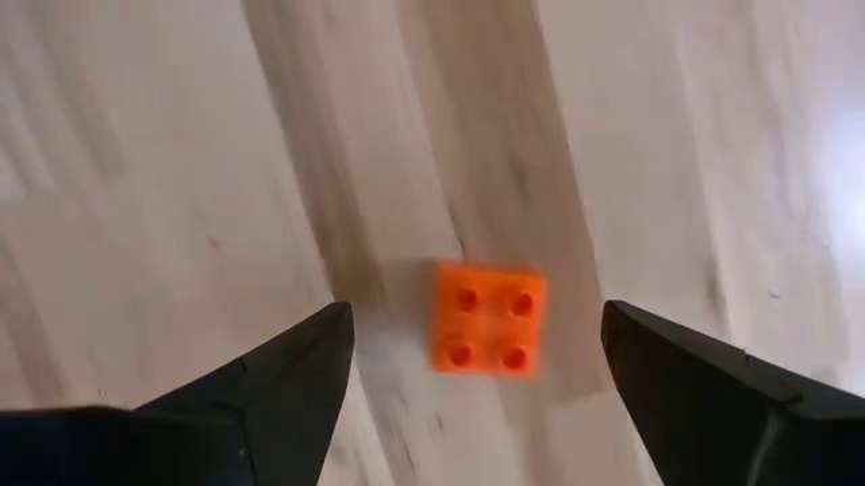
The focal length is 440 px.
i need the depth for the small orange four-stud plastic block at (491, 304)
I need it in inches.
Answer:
approx. 5.1 inches
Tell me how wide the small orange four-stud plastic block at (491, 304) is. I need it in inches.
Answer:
approx. 1.3 inches
